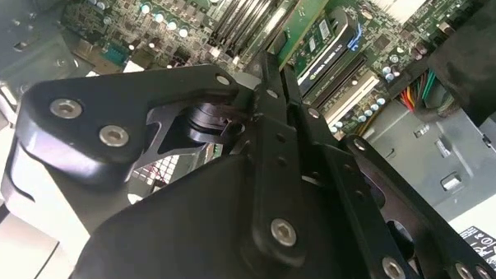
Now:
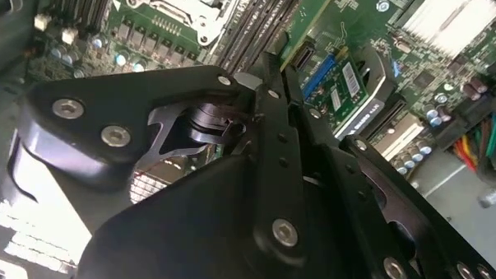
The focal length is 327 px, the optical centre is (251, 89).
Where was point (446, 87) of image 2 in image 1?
[398, 50]
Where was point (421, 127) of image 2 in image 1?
[377, 80]
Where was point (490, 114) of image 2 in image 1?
[427, 70]
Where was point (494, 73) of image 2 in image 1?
[433, 40]
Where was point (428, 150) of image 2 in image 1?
[383, 101]
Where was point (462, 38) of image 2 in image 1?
[409, 9]
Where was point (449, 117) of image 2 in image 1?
[399, 73]
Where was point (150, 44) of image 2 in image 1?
out of view
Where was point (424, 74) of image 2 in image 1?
[382, 38]
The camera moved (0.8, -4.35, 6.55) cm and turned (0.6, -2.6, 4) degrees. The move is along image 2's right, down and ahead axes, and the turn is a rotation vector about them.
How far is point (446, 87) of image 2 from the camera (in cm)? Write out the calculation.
In image 1: (398, 50)
Lens distortion: small
Corrected for the turn = (398, 50) rotated by (-0.6, 2.6, -4) degrees = (413, 42)
Shift in y = 42 - 87 = -45 px
Pixels from centre = 42 - 89 = -47 px
Depth = (focal length · move down - pixels from centre · move ahead) / shift = (327 · (-4.35) - (-47) · 6.55) / (-45) = (-1422.45 - (-307.85)) / (-45) = -1114.6 / (-45) = 24.8 cm
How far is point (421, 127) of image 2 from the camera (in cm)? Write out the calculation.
In image 1: (377, 80)
Lens distortion: small
Corrected for the turn = (377, 80) rotated by (-0.6, 2.6, -4) degrees = (393, 74)
Shift in y = 74 - 127 = -53 px
Pixels from centre = 74 - 89 = -15 px
Depth = (focal length · move down - pixels from centre · move ahead) / shift = (327 · (-4.35) - (-15) · 6.55) / (-53) = (-1422.45 - (-98.25)) / (-53) = -1324.2 / (-53) = 25.0 cm
